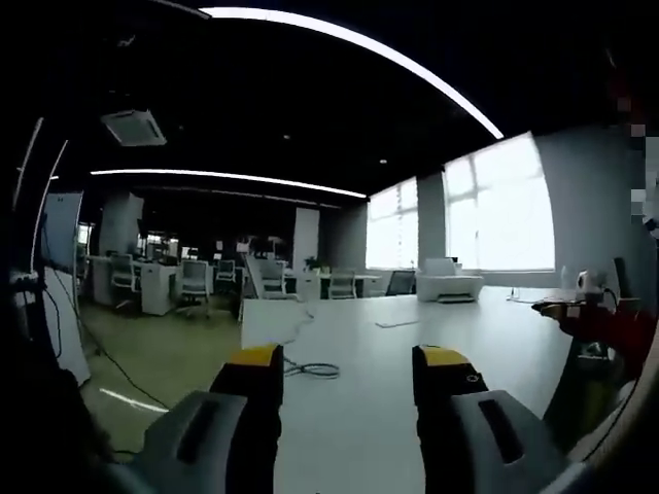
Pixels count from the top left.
Input: Range to the spot at <262, 240>, in cm?
Output: I'd estimate 504.2 cm.
Input: Distance, the spot at <422, 221> to the white boxy printer located at <447, 281>, in cm?
Output: Straight line: 249.2 cm.
Input: If I'm looking through this camera, how far away is the wide white flat-topped bench located at <391, 351>, in cm?
Output: Roughly 46.8 cm.
Input: How big is the depth gap between the spot at <422, 221> and the spot at <254, 267>, in cm?
Output: The spot at <422, 221> is farther by 197.4 cm.
